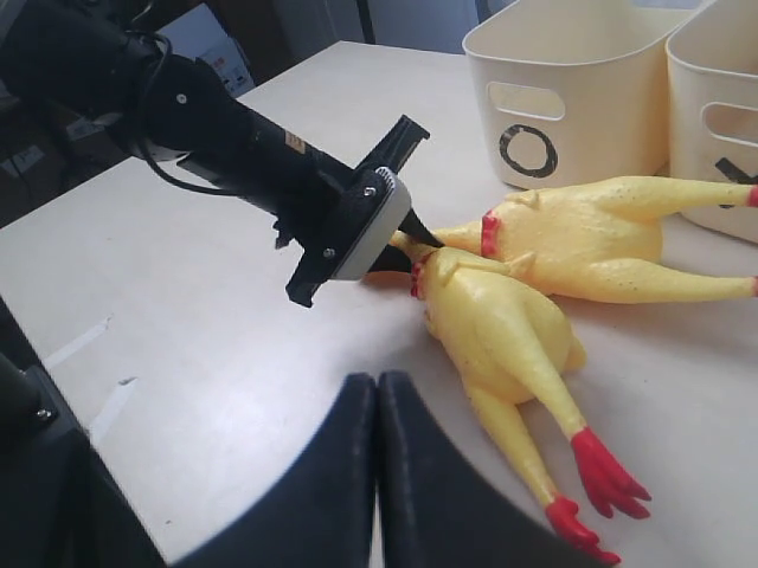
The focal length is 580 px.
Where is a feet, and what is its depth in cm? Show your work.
Location: (609, 485)
Opposite edges: (572, 446), (637, 518)
Apparent size = sqrt((637 - 572)**2 + (518 - 446)**2) = 97 px
Physical size ~ 5.1 cm
Depth = focal length * physical size / apparent size = 580 * 5.1 / 97 = 30.5 cm
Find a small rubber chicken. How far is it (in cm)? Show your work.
Location: (580, 241)
Opposite edges: (596, 182), (596, 301)
Apparent size = 301 - 182 = 119 px
Physical size ~ 8.7 cm
Depth = focal length * physical size / apparent size = 580 * 8.7 / 119 = 42.4 cm
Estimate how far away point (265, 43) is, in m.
1.972
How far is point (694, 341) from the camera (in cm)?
40.2
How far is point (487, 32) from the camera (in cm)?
57.2
